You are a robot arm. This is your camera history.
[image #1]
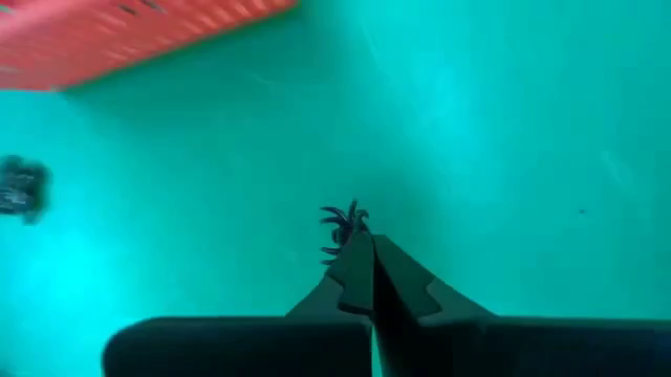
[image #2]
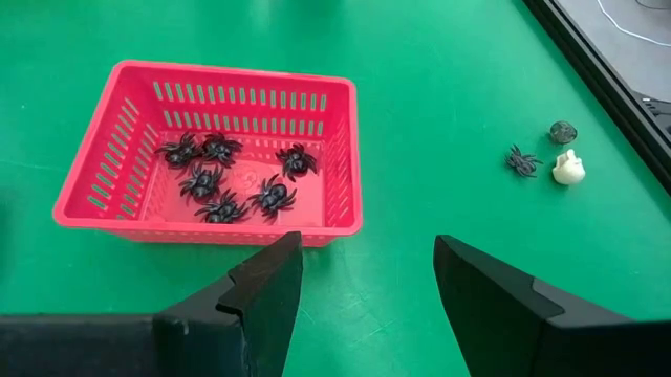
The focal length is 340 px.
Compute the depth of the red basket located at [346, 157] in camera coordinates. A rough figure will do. 21 centimetres
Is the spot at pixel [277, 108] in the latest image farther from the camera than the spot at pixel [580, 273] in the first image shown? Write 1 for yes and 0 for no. 1
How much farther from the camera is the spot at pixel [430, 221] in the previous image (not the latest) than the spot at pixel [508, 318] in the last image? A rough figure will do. 6 centimetres
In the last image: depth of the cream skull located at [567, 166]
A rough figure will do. 28 centimetres
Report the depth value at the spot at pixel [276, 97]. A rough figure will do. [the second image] 23 centimetres
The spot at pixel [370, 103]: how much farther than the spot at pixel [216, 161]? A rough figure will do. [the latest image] 6 centimetres
